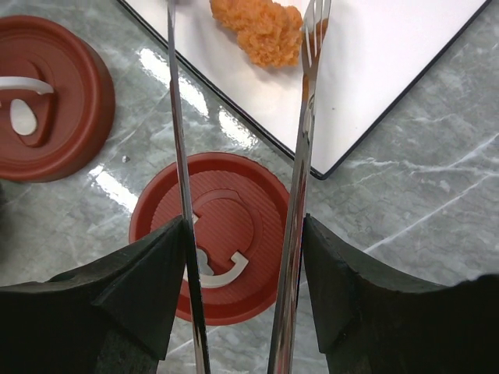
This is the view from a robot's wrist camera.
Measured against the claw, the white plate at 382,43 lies right.
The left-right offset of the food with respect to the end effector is 0.012 meters to the right.
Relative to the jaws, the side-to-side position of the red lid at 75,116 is 0.120 meters to the left.
